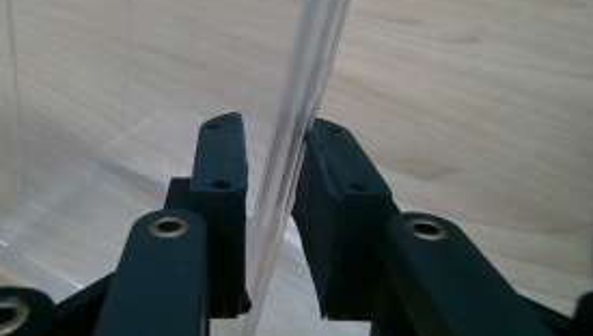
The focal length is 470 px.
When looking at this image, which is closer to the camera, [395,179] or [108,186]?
[108,186]

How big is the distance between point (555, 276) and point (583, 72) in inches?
4.89

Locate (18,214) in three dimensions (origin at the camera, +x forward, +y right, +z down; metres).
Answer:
(0.160, -0.101, 0.017)

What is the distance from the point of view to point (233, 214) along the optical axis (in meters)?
0.074

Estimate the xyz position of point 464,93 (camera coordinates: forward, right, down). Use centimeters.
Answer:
(24.3, 8.2, -3.7)

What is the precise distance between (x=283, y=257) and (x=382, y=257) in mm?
111

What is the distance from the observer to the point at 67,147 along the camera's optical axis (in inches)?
6.42

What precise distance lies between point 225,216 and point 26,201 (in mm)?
123

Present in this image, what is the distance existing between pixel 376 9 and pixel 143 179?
0.181 metres

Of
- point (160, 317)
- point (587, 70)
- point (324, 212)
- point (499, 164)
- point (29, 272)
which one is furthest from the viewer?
point (587, 70)

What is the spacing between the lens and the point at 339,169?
0.270 ft

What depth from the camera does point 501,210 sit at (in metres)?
0.202

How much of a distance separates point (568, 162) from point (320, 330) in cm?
13.4

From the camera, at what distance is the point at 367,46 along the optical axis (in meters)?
0.262

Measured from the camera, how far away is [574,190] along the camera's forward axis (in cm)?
21.0

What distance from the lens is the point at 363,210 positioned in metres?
0.077

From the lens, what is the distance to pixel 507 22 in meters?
0.280

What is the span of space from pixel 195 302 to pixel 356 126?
0.588 feet

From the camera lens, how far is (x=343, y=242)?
79 mm

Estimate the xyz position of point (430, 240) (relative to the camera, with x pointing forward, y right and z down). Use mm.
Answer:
(72, 19, 10)

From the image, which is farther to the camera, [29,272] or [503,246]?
[503,246]

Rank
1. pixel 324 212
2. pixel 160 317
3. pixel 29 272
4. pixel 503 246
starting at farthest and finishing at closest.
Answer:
pixel 503 246, pixel 29 272, pixel 324 212, pixel 160 317

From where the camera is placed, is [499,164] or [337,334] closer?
[337,334]
